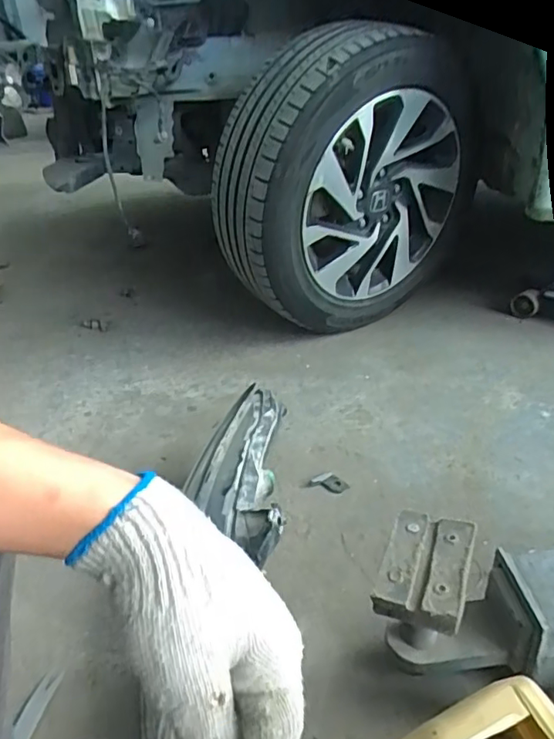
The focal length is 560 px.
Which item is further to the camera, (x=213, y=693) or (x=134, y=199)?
(x=134, y=199)

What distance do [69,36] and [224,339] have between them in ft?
3.596

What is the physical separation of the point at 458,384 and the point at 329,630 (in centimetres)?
62.3

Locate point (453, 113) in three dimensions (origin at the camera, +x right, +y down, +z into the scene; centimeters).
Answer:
(38.2, -55.6, 121.8)

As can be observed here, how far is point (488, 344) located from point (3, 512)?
1.217 meters

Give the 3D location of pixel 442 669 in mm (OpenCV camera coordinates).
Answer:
(179, 325, 609)

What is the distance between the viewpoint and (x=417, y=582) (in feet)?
1.785

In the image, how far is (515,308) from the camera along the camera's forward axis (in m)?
1.424

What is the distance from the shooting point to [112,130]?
151.1 centimetres

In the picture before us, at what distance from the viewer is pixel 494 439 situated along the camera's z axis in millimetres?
1008

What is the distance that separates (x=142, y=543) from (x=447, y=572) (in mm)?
401

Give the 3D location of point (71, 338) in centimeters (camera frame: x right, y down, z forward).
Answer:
(-51.6, -7.8, 141.1)

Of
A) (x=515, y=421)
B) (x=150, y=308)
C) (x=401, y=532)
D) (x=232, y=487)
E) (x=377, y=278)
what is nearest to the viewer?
(x=401, y=532)

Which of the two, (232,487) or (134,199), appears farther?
(134,199)

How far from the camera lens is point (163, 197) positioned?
1.638m

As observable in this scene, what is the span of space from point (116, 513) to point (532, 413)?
99.5 centimetres

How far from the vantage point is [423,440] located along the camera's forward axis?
100.7 centimetres

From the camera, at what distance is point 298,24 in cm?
123.6

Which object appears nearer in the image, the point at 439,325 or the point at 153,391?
the point at 153,391

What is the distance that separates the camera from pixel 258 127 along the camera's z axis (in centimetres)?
103.6

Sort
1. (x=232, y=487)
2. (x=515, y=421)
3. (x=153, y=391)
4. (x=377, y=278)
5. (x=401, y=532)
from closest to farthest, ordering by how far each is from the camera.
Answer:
(x=401, y=532)
(x=232, y=487)
(x=515, y=421)
(x=153, y=391)
(x=377, y=278)

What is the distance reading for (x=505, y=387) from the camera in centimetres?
114.7

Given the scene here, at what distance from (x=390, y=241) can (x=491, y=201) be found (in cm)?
32.6
